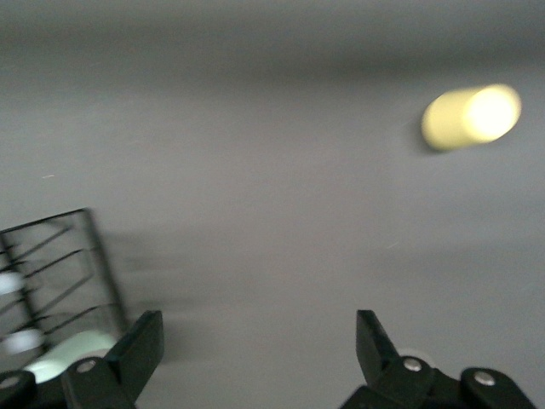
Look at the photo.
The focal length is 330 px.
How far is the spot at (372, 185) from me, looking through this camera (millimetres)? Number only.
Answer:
458
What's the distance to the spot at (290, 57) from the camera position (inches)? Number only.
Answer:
17.0
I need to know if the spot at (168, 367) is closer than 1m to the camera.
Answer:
yes
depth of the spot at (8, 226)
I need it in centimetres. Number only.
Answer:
46.6
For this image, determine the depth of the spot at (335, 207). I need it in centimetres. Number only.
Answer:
46.3
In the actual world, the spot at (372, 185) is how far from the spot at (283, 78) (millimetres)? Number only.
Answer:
188
